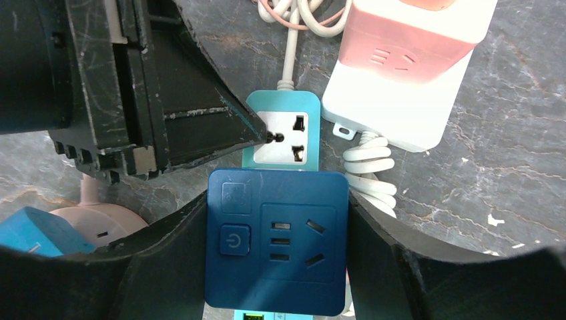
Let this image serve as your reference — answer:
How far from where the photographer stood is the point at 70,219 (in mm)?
188

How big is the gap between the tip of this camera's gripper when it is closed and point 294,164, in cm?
3.7

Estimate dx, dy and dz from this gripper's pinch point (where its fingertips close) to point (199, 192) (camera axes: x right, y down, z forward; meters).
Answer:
(-0.060, 0.007, 0.065)

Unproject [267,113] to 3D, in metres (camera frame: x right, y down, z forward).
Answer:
(-0.009, -0.031, 0.186)

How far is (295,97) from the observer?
185mm

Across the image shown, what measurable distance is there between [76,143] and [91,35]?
0.042 m

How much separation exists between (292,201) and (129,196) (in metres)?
0.158

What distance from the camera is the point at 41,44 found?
87mm

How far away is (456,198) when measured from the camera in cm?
20.2

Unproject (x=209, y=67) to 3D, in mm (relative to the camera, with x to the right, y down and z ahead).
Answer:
(-34, -45, 137)

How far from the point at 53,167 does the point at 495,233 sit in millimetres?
332

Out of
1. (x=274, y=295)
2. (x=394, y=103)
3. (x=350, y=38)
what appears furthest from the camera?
(x=394, y=103)

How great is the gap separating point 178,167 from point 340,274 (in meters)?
0.081

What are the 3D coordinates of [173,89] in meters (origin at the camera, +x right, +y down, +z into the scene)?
(-0.049, -0.032, 0.129)

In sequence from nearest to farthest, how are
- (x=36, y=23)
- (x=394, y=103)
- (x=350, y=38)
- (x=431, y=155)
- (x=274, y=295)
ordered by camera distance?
(x=36, y=23) → (x=274, y=295) → (x=350, y=38) → (x=394, y=103) → (x=431, y=155)

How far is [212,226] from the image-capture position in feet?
0.388

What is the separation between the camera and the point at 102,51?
0.089m

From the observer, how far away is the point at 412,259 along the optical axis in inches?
2.55

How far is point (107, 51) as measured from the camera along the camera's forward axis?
0.294 ft

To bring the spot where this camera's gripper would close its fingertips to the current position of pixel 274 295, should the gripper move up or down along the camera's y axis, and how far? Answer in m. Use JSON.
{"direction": "down", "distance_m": 0.036}

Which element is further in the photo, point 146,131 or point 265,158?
point 265,158

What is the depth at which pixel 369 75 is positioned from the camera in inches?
7.15

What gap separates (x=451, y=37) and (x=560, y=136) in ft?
0.489

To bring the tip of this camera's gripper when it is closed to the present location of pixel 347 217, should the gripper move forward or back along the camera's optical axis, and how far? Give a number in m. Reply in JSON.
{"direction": "back", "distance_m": 0.024}

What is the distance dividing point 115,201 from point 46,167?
2.51 inches

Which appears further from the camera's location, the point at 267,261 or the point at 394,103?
the point at 394,103

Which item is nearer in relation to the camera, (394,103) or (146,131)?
(146,131)
